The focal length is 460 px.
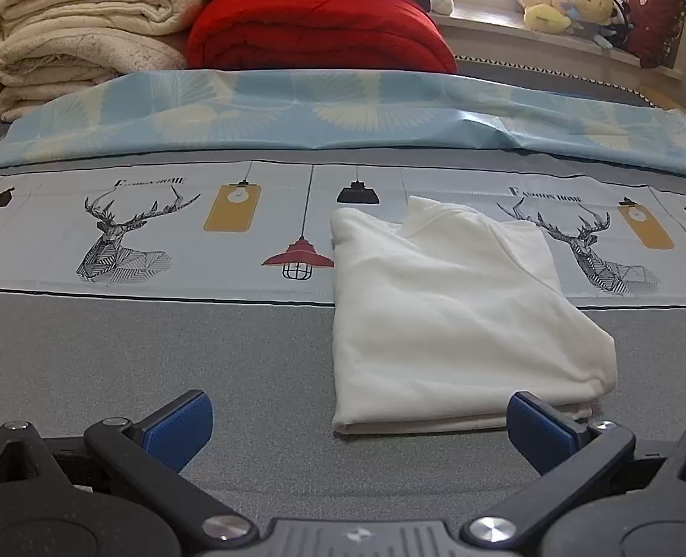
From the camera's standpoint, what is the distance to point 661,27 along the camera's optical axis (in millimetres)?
1110

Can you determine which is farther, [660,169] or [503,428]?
[660,169]

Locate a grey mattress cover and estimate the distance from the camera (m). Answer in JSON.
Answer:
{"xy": [99, 352], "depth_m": 0.392}

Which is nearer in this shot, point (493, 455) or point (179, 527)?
point (179, 527)

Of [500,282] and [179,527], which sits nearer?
[179,527]

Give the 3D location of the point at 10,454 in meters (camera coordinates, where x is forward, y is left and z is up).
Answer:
(0.075, 0.075, -0.038)

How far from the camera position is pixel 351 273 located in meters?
0.42

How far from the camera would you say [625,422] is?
1.103 feet

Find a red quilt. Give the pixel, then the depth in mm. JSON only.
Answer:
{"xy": [313, 30], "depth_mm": 811}

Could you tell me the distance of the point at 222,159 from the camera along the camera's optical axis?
0.70 meters

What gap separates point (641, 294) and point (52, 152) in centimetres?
99.3

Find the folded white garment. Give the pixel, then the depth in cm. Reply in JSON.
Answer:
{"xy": [447, 317], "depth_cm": 38.0}

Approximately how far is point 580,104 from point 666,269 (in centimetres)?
58.3

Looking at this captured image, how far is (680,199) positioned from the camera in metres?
0.68

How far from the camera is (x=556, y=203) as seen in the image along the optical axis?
2.073ft

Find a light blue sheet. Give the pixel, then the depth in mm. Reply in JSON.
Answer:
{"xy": [313, 116], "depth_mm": 786}

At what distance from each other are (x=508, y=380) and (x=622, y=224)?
1.369ft

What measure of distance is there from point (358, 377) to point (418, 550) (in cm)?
29.3

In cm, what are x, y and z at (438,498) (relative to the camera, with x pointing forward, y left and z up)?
(29.6, -6.7, -15.8)

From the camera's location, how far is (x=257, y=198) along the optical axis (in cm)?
60.8

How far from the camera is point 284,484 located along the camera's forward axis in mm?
305
